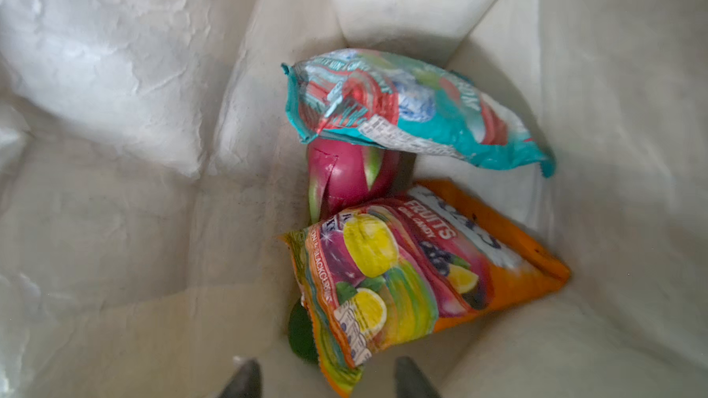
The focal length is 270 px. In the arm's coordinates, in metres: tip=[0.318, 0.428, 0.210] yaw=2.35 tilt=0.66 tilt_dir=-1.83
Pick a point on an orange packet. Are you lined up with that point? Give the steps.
Orange packet: pixel (421, 274)
Going straight down, the gripper lands at: (363, 326)
Error right in the image ≈ 0.032 m
Error up in the image ≈ 0.026 m
Image right, in the arm's axes = (cos(yaw), sin(yaw)) = (cos(2.35), sin(2.35)) = (-0.703, 0.711)
Image up, in the arm's axes = (-sin(yaw), cos(yaw)) = (-0.711, -0.703)
Move = error right × image right + error up × image up = 0.032 × (-0.703, 0.711) + 0.026 × (-0.711, -0.703) = (-0.041, 0.004) m
Target = tip + move = (0.318, 0.428) + (-0.041, 0.004) = (0.277, 0.432) m
Distance to move = √((-0.041)² + 0.004²) = 0.041 m
Lined up (within 0.02 m)? 0.041 ≥ 0.02, so no
